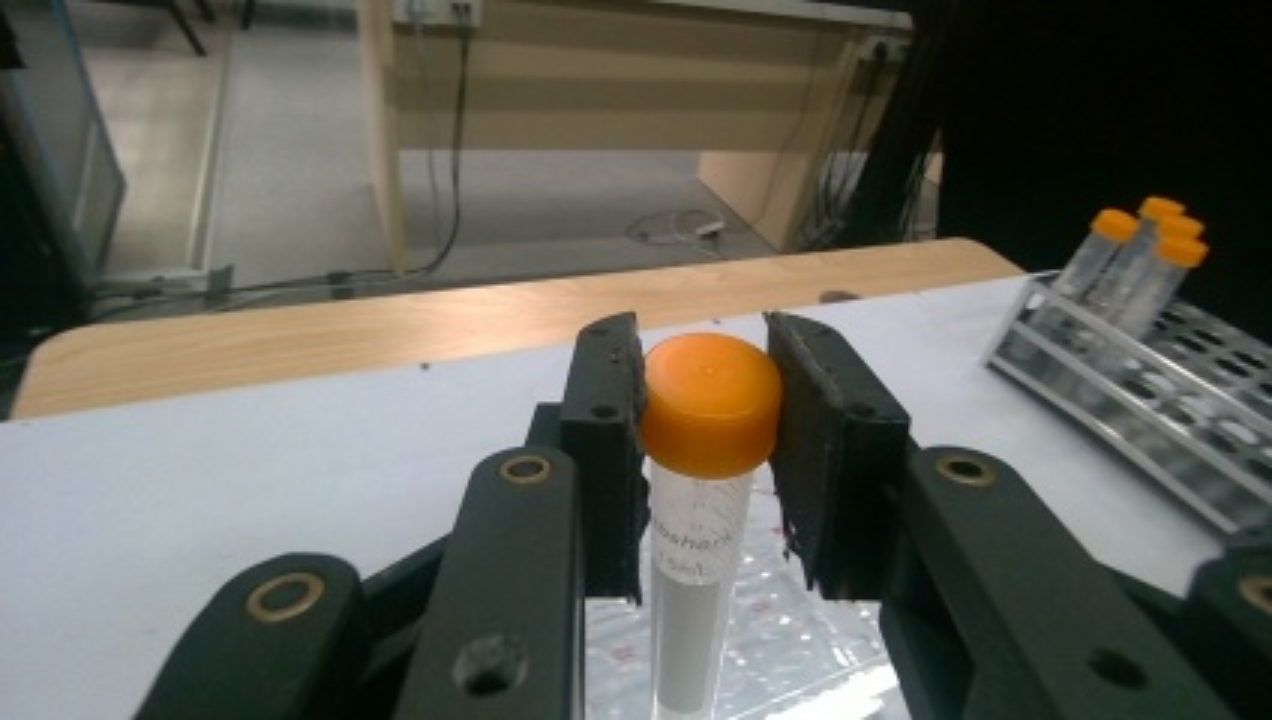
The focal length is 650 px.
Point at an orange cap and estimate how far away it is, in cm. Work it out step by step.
Position in the image: (709, 427)
Edge pixels: (711, 334), (711, 478)
Size in pixels = 478 − 334 = 144 px
Physical size ≈ 2.1 cm
Distance from the camera = focal length × physical size / size in pixels = 650 × 2.1 / 144 = 9.5 cm
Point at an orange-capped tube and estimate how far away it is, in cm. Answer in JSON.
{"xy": [712, 382], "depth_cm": 9.2}
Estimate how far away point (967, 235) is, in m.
1.447
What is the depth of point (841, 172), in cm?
187.8
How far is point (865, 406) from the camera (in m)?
0.072
